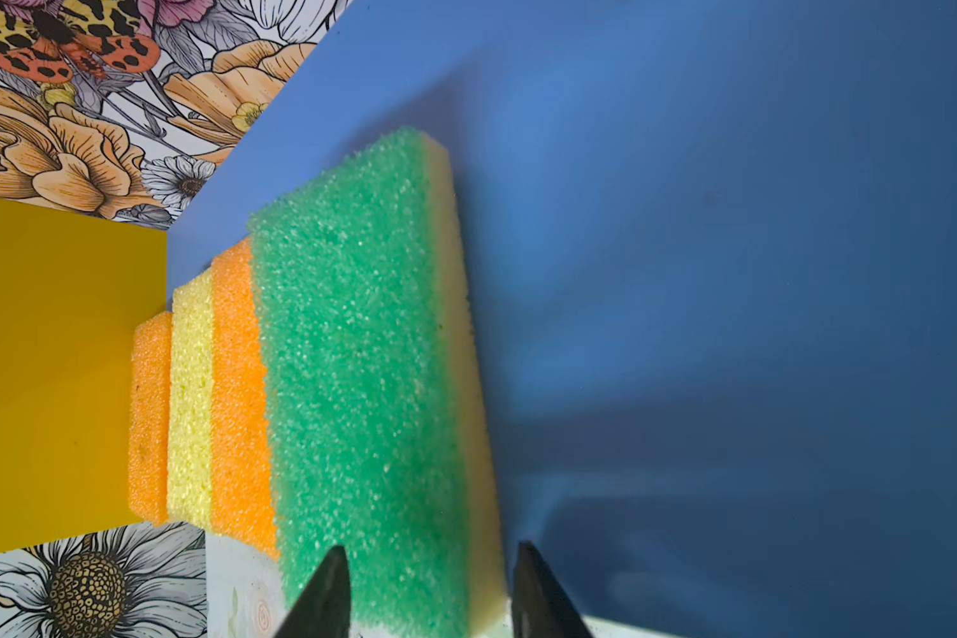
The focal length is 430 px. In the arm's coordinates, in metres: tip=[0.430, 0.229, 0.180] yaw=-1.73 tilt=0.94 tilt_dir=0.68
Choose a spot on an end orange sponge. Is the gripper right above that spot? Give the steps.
End orange sponge: pixel (149, 422)
Going straight down, the gripper lands at: (443, 559)
Offset right in the picture ≈ -0.242 m
Offset up in the picture ≈ 0.012 m
Picture right, in the arm's axes = (cos(yaw), sin(yaw)) = (cos(-1.73), sin(-1.73)) = (-0.159, -0.987)
Picture up, in the arm's axes = (-sin(yaw), cos(yaw)) = (0.987, -0.159)
Move = offset right × picture right + offset up × picture up = -0.242 × (-0.159, -0.987) + 0.012 × (0.987, -0.159) = (0.050, 0.237) m
Goal = tip + move = (0.430, 0.229) + (0.050, 0.237) = (0.480, 0.466) m
Length of the move = √(0.050² + 0.237²) = 0.242 m
Lined up (within 0.02 m)? 0.242 ≥ 0.02, so no
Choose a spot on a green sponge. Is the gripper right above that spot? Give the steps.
Green sponge: pixel (359, 348)
Going straight down, the gripper lands at: (443, 559)
Offset right in the picture ≈ -0.026 m
Offset up in the picture ≈ 0.046 m
Picture right, in the arm's axes = (cos(yaw), sin(yaw)) = (cos(-1.73), sin(-1.73)) = (-0.159, -0.987)
Picture up, in the arm's axes = (-sin(yaw), cos(yaw)) = (0.987, -0.159)
Move = offset right × picture right + offset up × picture up = -0.026 × (-0.159, -0.987) + 0.046 × (0.987, -0.159) = (0.050, 0.018) m
Goal = tip + move = (0.430, 0.229) + (0.050, 0.018) = (0.480, 0.247) m
Length of the move = √(0.050² + 0.018²) = 0.053 m
Lined up (within 0.02 m)? 0.053 ≥ 0.02, so no
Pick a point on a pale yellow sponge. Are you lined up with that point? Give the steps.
Pale yellow sponge: pixel (190, 394)
Going straight down, the gripper lands at: (443, 559)
Offset right in the picture ≈ -0.183 m
Offset up in the picture ≈ 0.029 m
Picture right, in the arm's axes = (cos(yaw), sin(yaw)) = (cos(-1.73), sin(-1.73)) = (-0.159, -0.987)
Picture up, in the arm's axes = (-sin(yaw), cos(yaw)) = (0.987, -0.159)
Move = offset right × picture right + offset up × picture up = -0.183 × (-0.159, -0.987) + 0.029 × (0.987, -0.159) = (0.058, 0.176) m
Goal = tip + move = (0.430, 0.229) + (0.058, 0.176) = (0.488, 0.405) m
Length of the move = √(0.058² + 0.176²) = 0.185 m
Lined up (within 0.02 m)? 0.185 ≥ 0.02, so no
